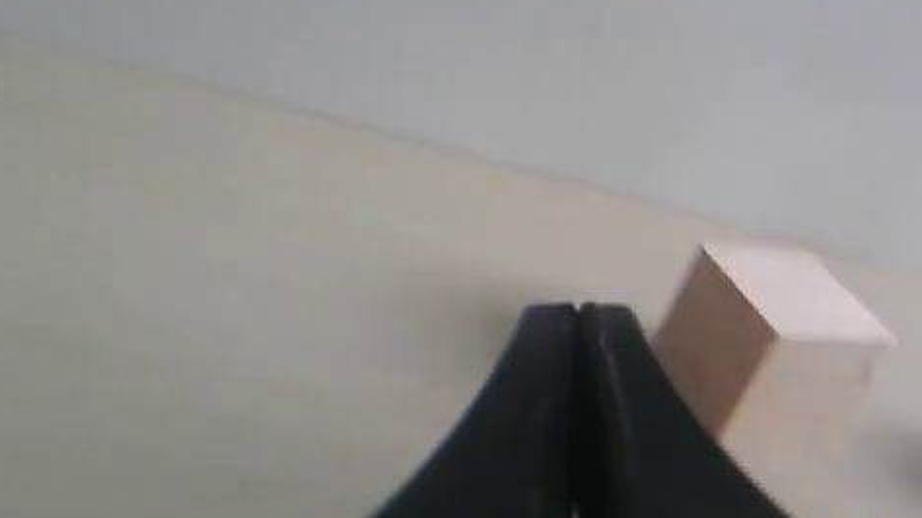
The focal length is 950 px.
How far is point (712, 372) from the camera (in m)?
0.493
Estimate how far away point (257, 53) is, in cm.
65.1
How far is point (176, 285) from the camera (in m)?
0.460
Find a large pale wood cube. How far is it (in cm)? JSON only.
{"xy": [763, 343], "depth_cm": 46.6}
